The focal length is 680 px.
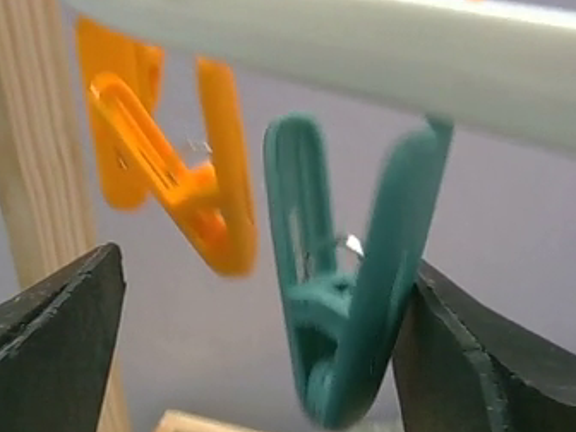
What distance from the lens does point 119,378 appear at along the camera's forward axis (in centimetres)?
40.6

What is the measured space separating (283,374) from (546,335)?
250mm

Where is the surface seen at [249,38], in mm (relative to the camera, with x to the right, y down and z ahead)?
(-6, -29, 109)

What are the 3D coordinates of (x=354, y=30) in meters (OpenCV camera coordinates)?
(0.010, -0.027, 0.097)

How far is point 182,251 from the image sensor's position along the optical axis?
0.514 m

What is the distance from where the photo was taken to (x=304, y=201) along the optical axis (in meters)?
0.121

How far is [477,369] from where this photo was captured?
0.276ft

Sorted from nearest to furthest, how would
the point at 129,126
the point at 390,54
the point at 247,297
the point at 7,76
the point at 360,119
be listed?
the point at 390,54, the point at 129,126, the point at 7,76, the point at 360,119, the point at 247,297

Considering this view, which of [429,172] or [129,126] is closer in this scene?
[429,172]

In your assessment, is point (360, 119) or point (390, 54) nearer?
point (390, 54)

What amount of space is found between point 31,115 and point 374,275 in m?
0.229

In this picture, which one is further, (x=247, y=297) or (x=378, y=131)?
(x=247, y=297)

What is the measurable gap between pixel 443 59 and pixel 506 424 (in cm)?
4.6

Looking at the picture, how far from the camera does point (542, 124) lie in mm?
84

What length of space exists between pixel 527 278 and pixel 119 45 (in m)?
0.504

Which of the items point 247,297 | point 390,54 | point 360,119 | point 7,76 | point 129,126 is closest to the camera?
point 390,54

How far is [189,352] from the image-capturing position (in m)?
0.560

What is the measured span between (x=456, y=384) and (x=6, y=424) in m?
0.060

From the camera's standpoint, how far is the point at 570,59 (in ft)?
0.262

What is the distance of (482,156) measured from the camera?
53.3 cm

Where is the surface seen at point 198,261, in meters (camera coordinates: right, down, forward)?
(-0.070, 0.034, 0.521)

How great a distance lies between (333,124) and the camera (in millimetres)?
490
